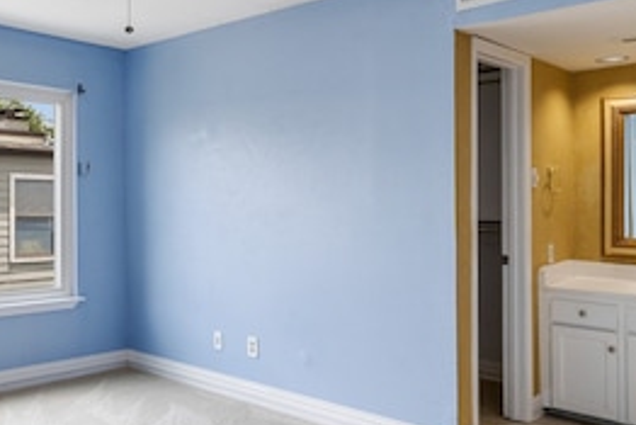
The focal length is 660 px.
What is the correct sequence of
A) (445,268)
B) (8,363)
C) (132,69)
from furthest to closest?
(132,69)
(8,363)
(445,268)

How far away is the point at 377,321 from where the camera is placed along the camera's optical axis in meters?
3.77

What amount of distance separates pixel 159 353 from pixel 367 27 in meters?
2.78

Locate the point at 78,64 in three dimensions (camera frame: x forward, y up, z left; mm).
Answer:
(4673, 1118, 1811)

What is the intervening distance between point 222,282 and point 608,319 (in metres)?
2.29

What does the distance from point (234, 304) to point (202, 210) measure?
71 cm

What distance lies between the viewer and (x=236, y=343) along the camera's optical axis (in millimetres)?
4406

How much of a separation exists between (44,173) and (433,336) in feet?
9.78

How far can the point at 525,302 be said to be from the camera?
4.25 metres

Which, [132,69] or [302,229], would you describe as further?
[132,69]

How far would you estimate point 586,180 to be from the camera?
15.7ft

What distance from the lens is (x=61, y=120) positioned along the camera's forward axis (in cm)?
463

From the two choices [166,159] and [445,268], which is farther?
[166,159]

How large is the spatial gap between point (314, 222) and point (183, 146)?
4.19ft

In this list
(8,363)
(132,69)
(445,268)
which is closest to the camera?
(445,268)

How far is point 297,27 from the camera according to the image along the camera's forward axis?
13.4 feet

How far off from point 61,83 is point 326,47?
6.57ft

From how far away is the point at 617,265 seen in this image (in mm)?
4654

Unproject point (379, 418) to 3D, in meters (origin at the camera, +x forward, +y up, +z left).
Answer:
(3.77, -1.13, -0.30)

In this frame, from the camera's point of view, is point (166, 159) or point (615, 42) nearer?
point (615, 42)

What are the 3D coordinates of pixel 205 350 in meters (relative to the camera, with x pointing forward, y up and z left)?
(4.57, -0.97, 0.82)

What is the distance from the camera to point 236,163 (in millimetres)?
4391

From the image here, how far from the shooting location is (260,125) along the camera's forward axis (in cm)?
427
